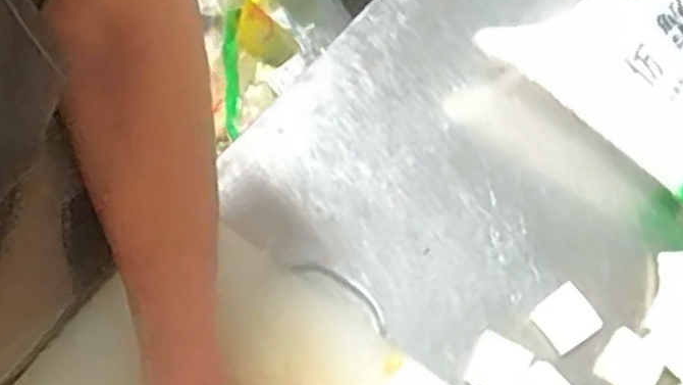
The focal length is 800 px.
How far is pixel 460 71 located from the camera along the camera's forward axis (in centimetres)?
74.5

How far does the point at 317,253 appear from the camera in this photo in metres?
0.653

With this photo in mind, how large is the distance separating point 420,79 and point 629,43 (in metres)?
0.175

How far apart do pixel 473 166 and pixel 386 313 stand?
6.29 inches

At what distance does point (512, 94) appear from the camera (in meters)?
0.746

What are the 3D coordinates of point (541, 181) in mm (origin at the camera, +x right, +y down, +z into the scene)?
(175, -9, 719)

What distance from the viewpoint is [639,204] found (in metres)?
0.717

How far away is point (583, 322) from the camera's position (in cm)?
65.9

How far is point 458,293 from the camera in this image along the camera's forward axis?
0.663 meters

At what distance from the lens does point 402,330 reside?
0.637m

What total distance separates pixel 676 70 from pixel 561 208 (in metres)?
0.144

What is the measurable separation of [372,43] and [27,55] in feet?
1.642

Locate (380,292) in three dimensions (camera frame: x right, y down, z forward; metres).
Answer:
(0.031, 0.081, 0.650)

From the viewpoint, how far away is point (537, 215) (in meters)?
0.704

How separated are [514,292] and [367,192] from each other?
147mm

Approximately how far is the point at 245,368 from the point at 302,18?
0.543 metres

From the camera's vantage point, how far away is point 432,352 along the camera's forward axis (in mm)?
632

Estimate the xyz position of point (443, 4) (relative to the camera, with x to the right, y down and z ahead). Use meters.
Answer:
(0.095, -0.177, 0.768)
